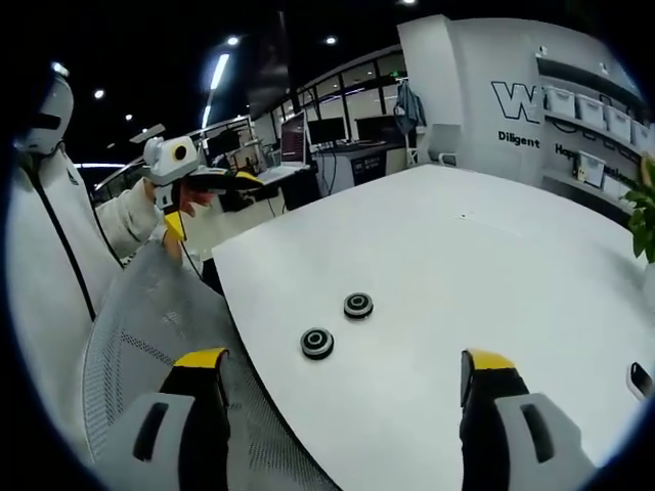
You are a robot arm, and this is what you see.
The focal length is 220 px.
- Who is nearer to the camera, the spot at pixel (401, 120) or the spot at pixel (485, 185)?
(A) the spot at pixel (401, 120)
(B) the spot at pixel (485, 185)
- B
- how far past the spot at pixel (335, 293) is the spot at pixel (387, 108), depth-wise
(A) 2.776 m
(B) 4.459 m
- A
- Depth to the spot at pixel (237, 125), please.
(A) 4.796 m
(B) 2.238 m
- A
